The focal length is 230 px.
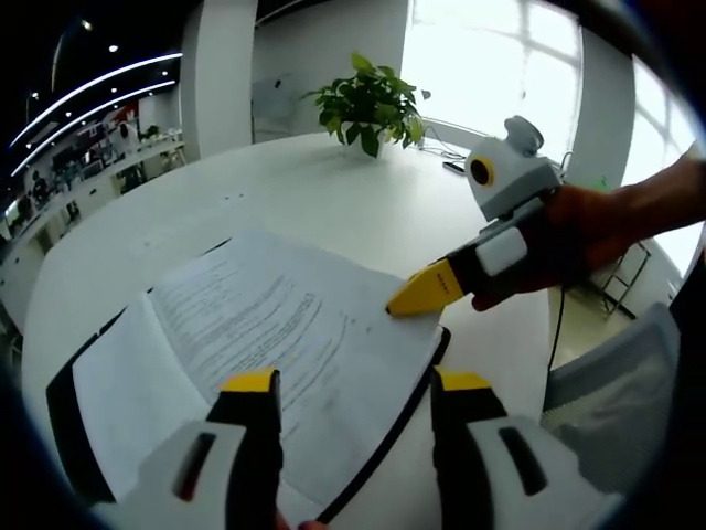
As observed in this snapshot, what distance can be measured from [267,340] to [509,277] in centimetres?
20.0

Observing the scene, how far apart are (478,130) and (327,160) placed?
72.41 inches

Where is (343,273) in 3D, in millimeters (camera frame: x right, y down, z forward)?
(-14, 9, 266)

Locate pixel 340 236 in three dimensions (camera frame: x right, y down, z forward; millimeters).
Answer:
(-22, -41, 337)

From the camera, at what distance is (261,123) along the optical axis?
107.53 inches

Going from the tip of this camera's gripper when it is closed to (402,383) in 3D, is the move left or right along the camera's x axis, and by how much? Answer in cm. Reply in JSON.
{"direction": "right", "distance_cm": 3.3}

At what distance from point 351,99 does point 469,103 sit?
1754mm

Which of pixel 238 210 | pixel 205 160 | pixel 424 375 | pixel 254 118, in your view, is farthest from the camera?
pixel 254 118

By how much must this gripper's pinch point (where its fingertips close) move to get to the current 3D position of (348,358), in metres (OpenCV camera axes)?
(-0.010, 0.018, 0.065)

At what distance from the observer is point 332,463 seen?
0.373 ft

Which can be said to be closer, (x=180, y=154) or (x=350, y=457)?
(x=350, y=457)

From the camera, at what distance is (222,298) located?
218 millimetres

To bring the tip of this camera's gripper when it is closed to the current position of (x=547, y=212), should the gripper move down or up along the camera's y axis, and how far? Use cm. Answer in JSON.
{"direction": "up", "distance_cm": 9.6}

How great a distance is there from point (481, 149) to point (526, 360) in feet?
0.72

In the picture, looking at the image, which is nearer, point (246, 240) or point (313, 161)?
point (246, 240)

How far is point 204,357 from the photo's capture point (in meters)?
0.16

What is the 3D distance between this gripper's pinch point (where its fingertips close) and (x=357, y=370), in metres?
0.06

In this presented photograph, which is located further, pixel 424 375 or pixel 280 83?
pixel 280 83

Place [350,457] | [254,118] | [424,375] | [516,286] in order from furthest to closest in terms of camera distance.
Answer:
[254,118]
[424,375]
[516,286]
[350,457]

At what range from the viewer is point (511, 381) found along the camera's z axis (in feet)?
0.56

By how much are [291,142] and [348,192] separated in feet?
2.26

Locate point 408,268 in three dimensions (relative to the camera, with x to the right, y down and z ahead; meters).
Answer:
(0.068, 0.005, 0.293)

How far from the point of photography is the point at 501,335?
0.21 m

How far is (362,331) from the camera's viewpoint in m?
0.20

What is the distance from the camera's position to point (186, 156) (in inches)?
81.52

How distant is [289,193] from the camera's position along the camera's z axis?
0.45 meters

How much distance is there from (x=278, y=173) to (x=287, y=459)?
603 millimetres
